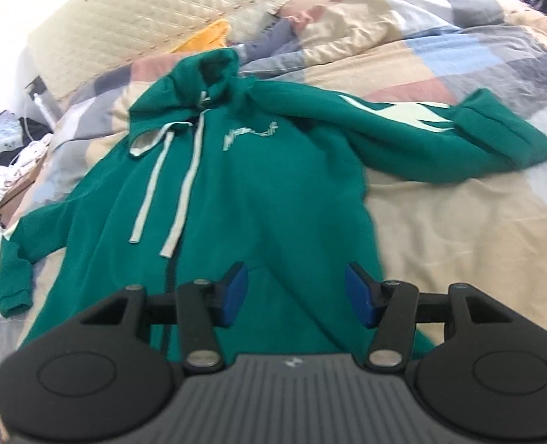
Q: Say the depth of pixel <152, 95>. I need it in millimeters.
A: Pixel <152, 95> sits about 581mm away.
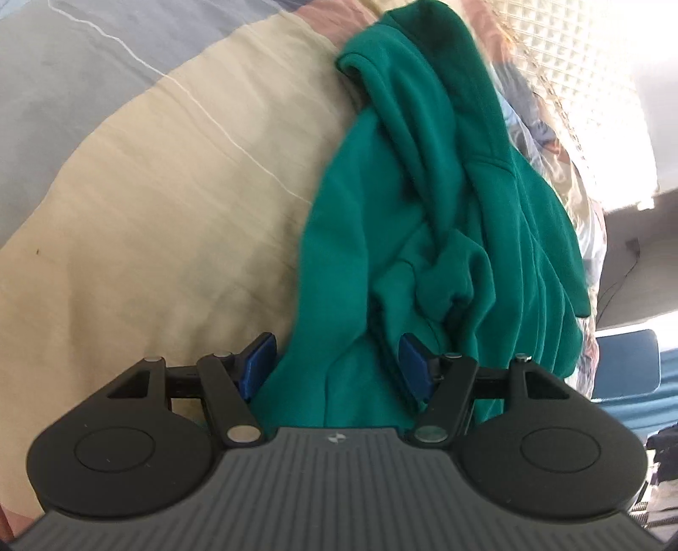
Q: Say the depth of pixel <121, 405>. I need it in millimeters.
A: Pixel <121, 405> sits about 59mm away.
